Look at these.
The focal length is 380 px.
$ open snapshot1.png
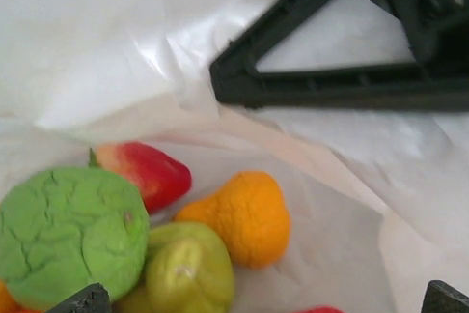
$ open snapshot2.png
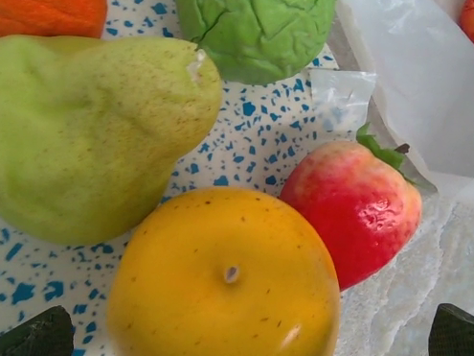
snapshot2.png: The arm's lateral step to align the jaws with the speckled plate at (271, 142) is 11 mm right.
